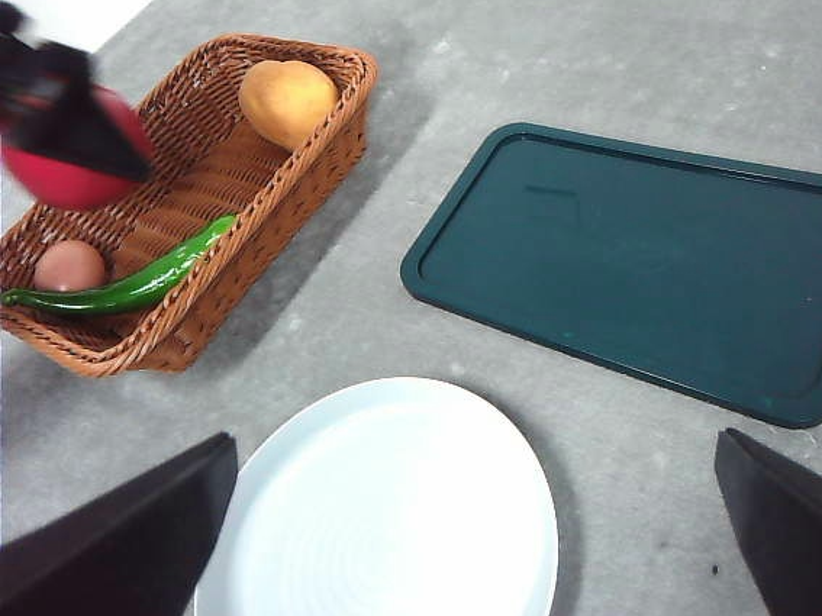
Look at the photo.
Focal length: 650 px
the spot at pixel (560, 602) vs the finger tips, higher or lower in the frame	lower
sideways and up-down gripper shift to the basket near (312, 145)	11 centimeters left, then 1 centimeter up
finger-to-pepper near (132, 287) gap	39 centimeters
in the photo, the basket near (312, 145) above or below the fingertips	above
